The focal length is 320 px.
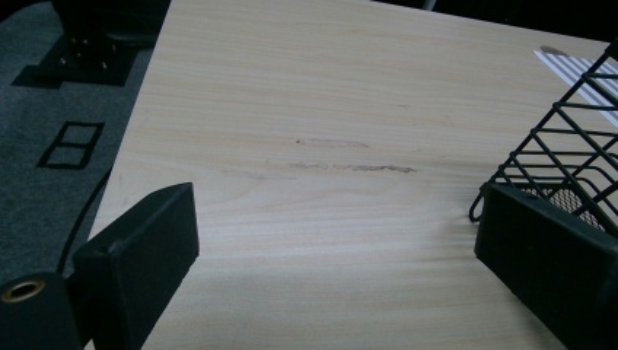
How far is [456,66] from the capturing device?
0.38 metres

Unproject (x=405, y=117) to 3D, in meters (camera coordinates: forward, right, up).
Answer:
(0.290, 0.089, 0.053)

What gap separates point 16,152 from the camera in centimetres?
105.6

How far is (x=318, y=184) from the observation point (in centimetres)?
21.8

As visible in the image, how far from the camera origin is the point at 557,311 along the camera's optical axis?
64 mm

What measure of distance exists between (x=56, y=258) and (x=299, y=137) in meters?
0.95

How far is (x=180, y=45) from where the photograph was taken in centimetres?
29.8

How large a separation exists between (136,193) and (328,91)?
184 millimetres

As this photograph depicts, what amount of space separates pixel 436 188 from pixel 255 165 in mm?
134

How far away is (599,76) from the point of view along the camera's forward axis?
149 mm

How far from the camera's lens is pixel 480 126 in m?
0.30

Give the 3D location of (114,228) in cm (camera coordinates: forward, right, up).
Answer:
(6.7, -4.2, -1.1)

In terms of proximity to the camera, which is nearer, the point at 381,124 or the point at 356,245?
the point at 356,245

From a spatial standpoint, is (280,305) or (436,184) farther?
(436,184)

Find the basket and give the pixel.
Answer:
(569, 146)

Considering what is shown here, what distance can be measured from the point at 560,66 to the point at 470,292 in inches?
17.28

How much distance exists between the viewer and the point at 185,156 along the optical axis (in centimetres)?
21.2

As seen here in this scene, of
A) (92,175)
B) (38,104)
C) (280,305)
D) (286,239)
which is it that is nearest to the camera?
(280,305)
